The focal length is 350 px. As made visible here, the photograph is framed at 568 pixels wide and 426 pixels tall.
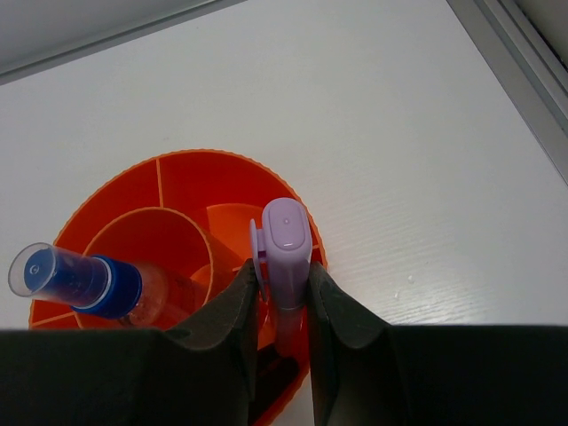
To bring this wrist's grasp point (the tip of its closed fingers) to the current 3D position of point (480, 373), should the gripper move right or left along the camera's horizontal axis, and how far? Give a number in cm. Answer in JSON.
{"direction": "right", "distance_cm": 1.9}

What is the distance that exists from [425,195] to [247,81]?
19.0 centimetres

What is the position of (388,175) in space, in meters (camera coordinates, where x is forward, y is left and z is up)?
(0.266, -0.076, 0.031)

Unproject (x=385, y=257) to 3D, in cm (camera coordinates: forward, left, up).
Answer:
(24.4, -6.8, -3.0)

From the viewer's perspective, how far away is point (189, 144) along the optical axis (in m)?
0.31

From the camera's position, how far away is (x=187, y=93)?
33.0cm

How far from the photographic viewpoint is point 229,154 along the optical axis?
182 millimetres

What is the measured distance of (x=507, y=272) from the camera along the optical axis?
8.96 inches

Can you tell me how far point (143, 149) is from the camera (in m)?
0.31

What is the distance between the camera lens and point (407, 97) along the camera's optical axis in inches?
11.38

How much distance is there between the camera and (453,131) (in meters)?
0.27

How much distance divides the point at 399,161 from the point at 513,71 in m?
0.14

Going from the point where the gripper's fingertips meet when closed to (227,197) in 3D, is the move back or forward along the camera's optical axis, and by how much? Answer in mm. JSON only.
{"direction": "forward", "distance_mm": 80}

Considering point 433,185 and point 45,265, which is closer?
point 45,265

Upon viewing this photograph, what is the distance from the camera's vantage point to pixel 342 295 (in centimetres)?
10.2

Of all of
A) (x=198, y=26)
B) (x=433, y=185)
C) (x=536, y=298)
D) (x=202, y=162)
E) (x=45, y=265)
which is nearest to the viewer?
(x=45, y=265)

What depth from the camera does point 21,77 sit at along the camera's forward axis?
1.317 ft

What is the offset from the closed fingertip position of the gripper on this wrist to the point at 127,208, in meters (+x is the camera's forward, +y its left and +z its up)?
(0.052, 0.091, 0.027)

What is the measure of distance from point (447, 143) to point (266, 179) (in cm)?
16.4

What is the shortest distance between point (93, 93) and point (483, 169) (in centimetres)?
36.5

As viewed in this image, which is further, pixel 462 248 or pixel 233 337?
pixel 462 248

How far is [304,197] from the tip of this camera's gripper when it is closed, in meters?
0.13

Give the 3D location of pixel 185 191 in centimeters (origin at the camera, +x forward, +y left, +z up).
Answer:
(20.6, 6.1, 1.4)

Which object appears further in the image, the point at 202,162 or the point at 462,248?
the point at 462,248

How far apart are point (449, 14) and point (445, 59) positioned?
5.4cm

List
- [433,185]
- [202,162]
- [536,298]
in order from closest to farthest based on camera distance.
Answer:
1. [202,162]
2. [536,298]
3. [433,185]

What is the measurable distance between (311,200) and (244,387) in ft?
0.62
